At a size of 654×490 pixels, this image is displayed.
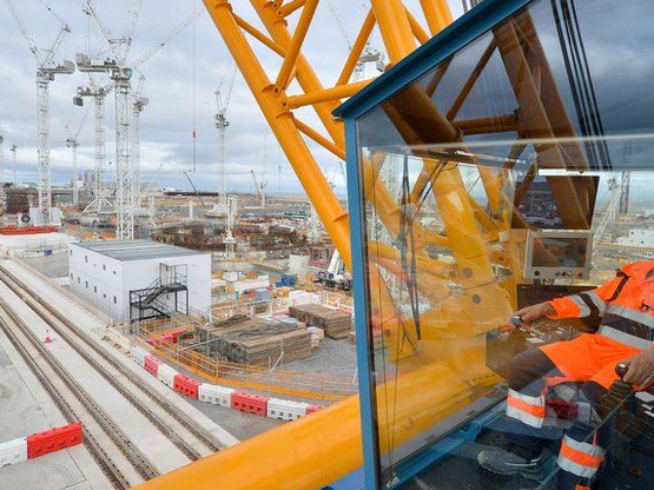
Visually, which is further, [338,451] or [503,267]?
[338,451]

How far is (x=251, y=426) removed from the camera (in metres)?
14.5

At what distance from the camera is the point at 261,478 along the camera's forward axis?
310 centimetres

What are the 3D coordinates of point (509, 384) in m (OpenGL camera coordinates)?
(0.98, -0.75, -2.45)

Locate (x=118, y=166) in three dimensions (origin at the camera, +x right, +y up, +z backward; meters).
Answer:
(-21.52, 8.15, -44.28)

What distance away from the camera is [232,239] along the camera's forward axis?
2069 inches

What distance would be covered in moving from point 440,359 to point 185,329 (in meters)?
21.6

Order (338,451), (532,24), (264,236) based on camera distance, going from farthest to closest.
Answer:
(264,236), (338,451), (532,24)

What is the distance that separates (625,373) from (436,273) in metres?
0.95

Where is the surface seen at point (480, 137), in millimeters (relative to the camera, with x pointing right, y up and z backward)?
(704, 503, -2022)

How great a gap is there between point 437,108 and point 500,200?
69 cm

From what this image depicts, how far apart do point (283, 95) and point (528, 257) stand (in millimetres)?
4032

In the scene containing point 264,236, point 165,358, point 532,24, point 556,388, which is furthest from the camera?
point 264,236

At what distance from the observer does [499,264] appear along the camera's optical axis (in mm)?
2622

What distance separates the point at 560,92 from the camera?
1.74 meters

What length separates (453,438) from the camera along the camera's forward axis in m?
2.78

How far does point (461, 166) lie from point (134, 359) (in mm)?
20117

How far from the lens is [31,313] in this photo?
84.1ft

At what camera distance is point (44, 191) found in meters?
66.7

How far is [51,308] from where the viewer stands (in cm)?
2682

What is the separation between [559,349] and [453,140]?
1.21 meters

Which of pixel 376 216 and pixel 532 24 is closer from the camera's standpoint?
pixel 532 24
